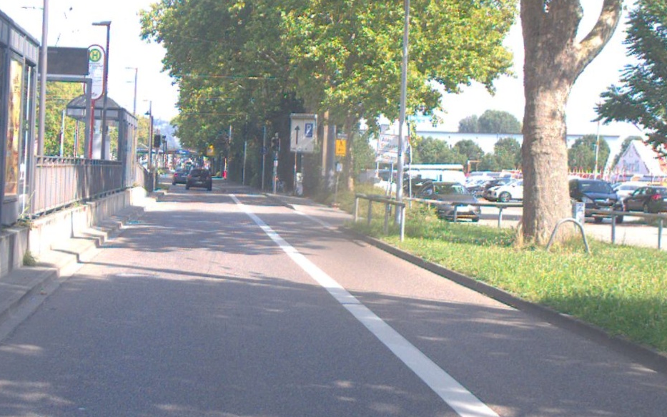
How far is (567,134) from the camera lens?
74.4 feet

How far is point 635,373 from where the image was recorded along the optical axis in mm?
9037

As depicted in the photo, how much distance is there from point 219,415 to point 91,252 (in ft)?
41.0

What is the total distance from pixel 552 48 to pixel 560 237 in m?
3.56

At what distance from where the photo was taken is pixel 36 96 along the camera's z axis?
55.4 feet

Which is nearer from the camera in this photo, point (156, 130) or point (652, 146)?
point (652, 146)

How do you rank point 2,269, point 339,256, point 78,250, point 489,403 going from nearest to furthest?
point 489,403 → point 2,269 → point 78,250 → point 339,256

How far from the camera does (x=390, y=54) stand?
50.3 meters

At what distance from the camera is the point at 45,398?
731 cm

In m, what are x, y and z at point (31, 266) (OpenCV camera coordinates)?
(-3.93, 0.72, 14.74)

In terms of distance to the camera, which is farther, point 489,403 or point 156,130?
point 156,130

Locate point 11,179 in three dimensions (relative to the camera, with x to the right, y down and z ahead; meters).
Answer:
(-4.18, -0.35, 14.70)

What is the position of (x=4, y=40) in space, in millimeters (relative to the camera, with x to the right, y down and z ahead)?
(-4144, -2015, 14192)

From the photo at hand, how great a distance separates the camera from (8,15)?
13739 millimetres

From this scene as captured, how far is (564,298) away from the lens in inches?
488

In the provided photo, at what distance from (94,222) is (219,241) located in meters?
4.19

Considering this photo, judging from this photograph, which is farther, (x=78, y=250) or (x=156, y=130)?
(x=156, y=130)

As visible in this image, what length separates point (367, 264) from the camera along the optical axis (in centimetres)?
1802

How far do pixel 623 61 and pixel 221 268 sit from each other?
3135cm

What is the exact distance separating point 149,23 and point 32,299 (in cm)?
5392

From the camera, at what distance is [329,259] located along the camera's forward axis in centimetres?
1863

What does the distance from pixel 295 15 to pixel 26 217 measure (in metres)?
31.9

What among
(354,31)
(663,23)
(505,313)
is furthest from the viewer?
(354,31)
